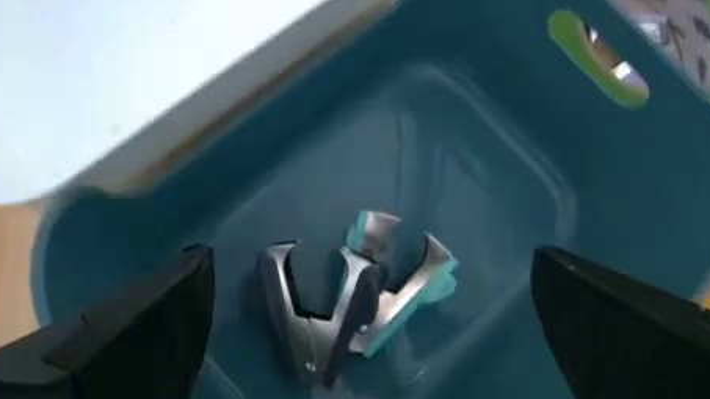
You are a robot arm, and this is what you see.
**camera to the spot at x=72, y=53 longer than camera to the spot at x=77, y=265?
A) Yes
B) No**
A) Yes

**Tell me whether the staple remover at pixel x=353, y=296 is closer to the camera than the spot at x=544, y=268.
A) Yes
B) No**
B) No

**How much distance separates the camera from the teal bin at pixel x=643, y=196?
A) 0.389 metres
B) 0.109 metres
C) 0.206 metres
D) 0.058 metres**
C) 0.206 metres

**What's the range from the camera to the spot at x=630, y=216?
A) 0.211 metres
B) 0.138 metres**
A) 0.211 metres

**If I'm looking through this camera, how far away is the spot at x=660, y=393?
A) 0.046 metres
B) 0.119 metres
C) 0.191 metres
D) 0.074 metres**
D) 0.074 metres

**What's the distance from my viewpoint to the spot at x=124, y=323?
A) 0.016 metres
B) 0.008 metres
C) 0.069 metres
D) 0.033 metres**
C) 0.069 metres

**The spot at x=679, y=398 is less than 0.2 metres from camera, true?
A) No
B) Yes**
B) Yes

